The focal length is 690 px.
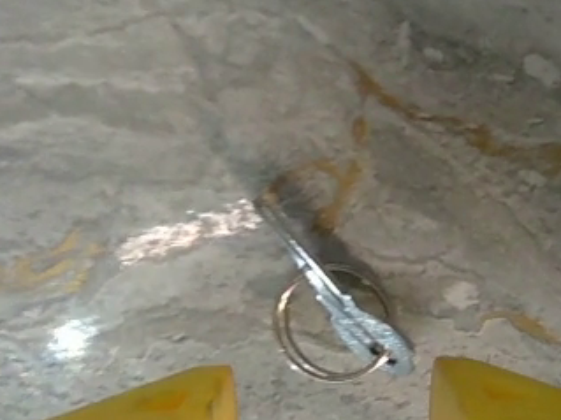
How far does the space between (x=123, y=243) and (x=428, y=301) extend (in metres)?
0.056

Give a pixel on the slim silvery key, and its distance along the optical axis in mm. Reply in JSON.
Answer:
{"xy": [331, 290], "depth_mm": 123}

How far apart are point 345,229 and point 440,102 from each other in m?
0.028

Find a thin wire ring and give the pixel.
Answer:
(284, 329)

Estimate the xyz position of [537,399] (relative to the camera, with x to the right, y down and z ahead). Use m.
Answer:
(0.029, 0.021, 0.078)

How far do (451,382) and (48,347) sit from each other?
9.1 cm

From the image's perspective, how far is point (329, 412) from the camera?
13.6 centimetres

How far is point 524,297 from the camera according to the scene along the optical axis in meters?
0.115

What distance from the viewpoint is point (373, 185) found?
112mm

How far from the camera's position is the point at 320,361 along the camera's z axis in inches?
5.17

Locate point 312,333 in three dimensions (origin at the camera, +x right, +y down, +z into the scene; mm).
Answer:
(6, 22, 129)

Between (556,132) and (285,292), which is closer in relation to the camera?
(556,132)

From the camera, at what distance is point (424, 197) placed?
111 millimetres

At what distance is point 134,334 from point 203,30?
0.063 m

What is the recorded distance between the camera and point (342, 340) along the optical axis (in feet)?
0.420

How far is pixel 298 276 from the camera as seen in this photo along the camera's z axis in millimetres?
124

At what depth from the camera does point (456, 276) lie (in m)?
0.117

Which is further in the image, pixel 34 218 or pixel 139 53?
pixel 34 218
